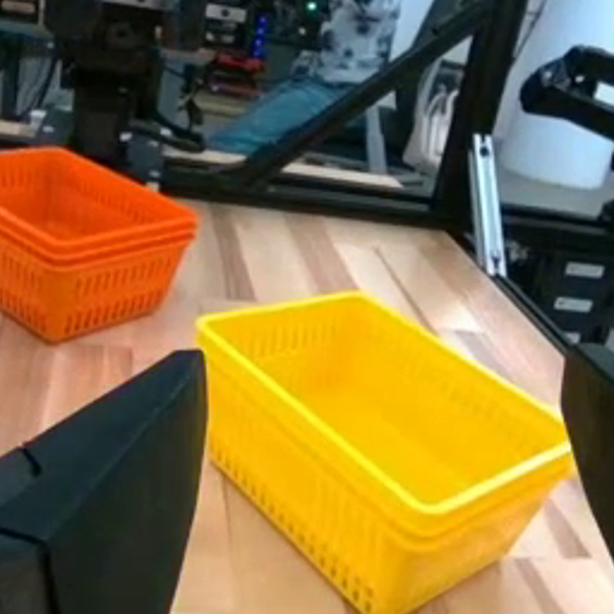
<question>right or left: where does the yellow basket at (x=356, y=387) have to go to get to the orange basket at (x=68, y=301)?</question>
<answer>left</answer>
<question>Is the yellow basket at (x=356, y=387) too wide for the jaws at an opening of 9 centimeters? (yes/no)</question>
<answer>Yes.</answer>
